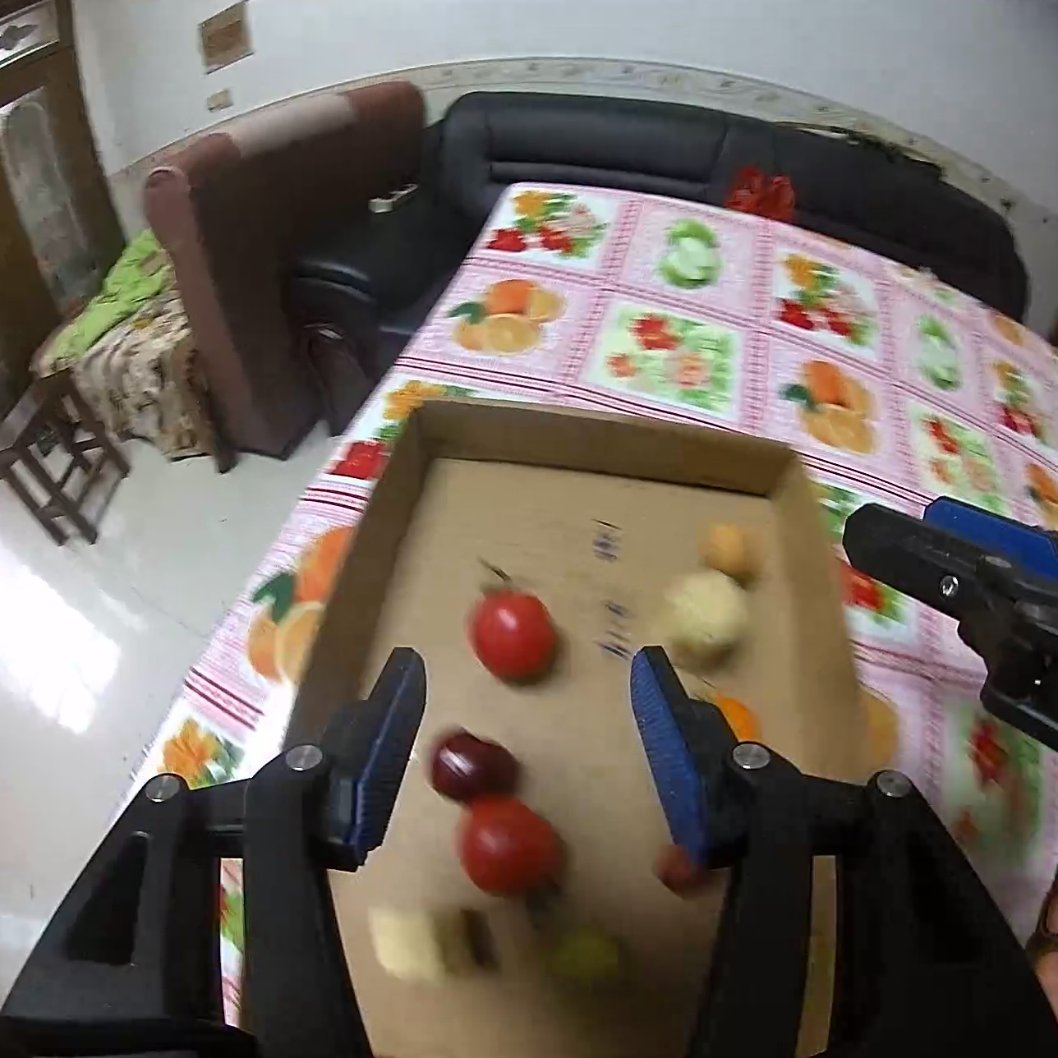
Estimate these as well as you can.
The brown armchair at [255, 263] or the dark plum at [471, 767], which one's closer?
The dark plum
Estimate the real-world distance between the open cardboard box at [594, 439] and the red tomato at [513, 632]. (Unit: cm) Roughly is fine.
Approx. 11 centimetres
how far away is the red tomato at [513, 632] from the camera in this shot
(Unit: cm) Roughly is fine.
Approx. 18 centimetres
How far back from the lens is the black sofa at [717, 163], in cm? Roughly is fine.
Approx. 99 centimetres
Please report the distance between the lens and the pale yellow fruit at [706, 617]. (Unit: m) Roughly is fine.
Approx. 0.18 metres
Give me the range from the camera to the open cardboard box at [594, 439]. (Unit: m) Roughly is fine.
Approx. 0.25 metres
